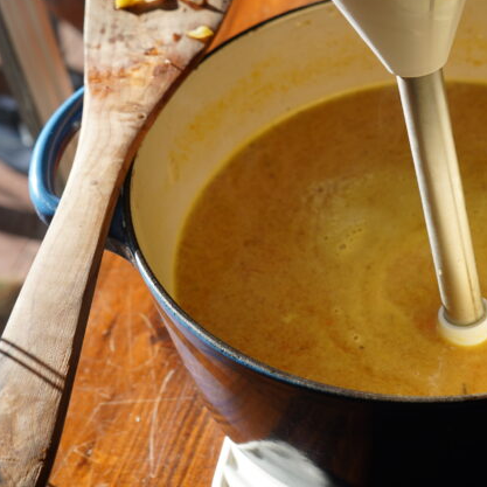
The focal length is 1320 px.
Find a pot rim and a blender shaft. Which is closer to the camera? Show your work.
Pot rim: at (383, 397), depth ≈ 49.2 cm
Blender shaft: at (440, 195), depth ≈ 56.7 cm
Depths: 49.2 < 56.7
Closer to the camera: pot rim
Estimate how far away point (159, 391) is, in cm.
69.1
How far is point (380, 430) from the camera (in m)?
0.506
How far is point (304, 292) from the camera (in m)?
0.687
